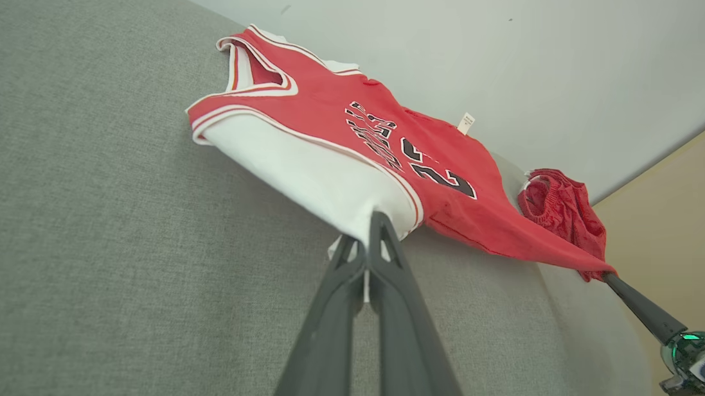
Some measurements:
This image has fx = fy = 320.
### Find the depth of the surface at (259, 217).
(A) 1588 mm
(B) 411 mm
(C) 209 mm
(D) 808 mm
(C)

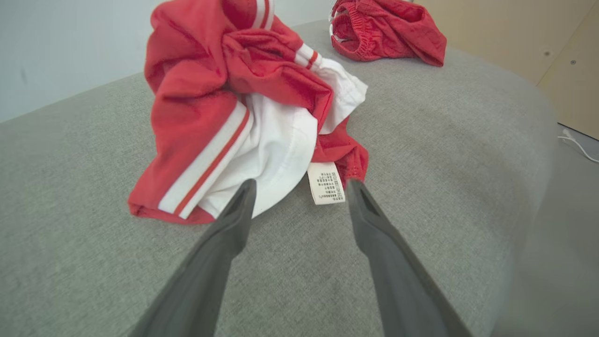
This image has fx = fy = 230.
### Find the depth of the surface at (501, 163).
(A) 320 mm
(B) 219 mm
(B)

